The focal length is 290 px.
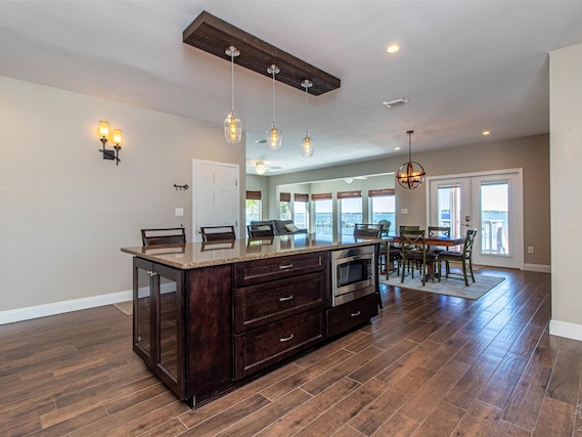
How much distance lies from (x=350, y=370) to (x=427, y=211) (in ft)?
19.3

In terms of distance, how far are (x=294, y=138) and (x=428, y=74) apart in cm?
321

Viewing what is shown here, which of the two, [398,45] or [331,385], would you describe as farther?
[398,45]

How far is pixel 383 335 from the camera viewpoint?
2757mm

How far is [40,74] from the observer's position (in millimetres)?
3291

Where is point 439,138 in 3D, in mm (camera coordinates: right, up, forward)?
(3042, 1631, 5889)

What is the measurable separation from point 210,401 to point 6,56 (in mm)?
3626

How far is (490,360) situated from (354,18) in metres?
2.85

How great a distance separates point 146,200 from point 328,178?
609 cm

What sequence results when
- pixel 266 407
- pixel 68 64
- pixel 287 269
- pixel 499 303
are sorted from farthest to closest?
pixel 499 303 > pixel 68 64 > pixel 287 269 > pixel 266 407

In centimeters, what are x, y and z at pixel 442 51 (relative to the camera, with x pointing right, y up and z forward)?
(142, 156, 269)

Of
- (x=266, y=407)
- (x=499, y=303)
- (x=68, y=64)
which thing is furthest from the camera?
(x=499, y=303)

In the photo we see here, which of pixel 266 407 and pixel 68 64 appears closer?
pixel 266 407

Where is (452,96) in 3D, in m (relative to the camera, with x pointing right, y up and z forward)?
(2.12, 1.59, 3.75)

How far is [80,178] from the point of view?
3861mm

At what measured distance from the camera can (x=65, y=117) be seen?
3.76m

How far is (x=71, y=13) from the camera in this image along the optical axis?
7.47ft

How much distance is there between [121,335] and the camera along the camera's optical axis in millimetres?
2921

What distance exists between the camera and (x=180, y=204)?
4715 mm

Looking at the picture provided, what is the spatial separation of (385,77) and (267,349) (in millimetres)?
2989

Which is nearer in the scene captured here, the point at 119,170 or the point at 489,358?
the point at 489,358

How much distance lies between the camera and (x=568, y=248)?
260cm

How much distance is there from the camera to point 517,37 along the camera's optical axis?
246 cm
